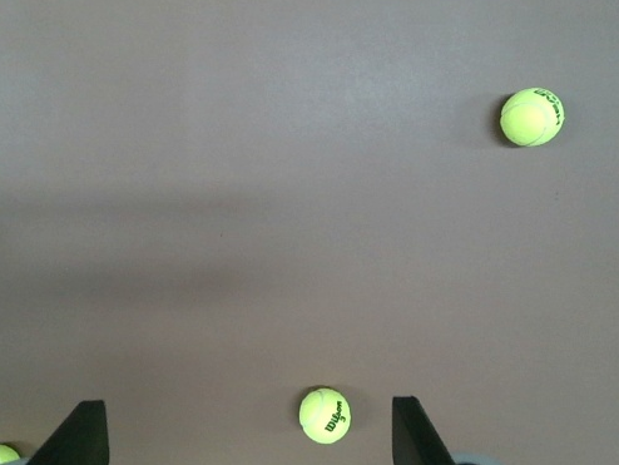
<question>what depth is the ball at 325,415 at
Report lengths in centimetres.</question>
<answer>62.2</answer>
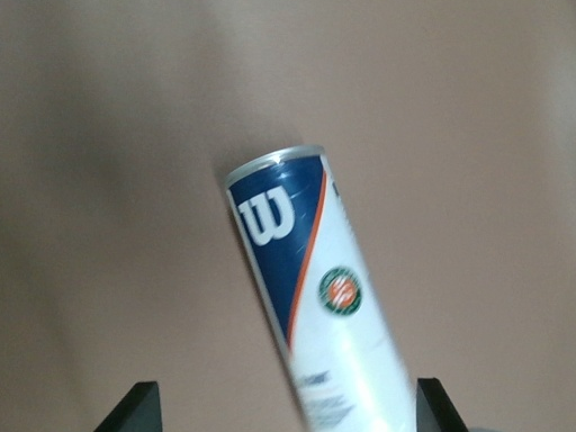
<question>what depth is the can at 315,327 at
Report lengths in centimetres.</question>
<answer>26.0</answer>
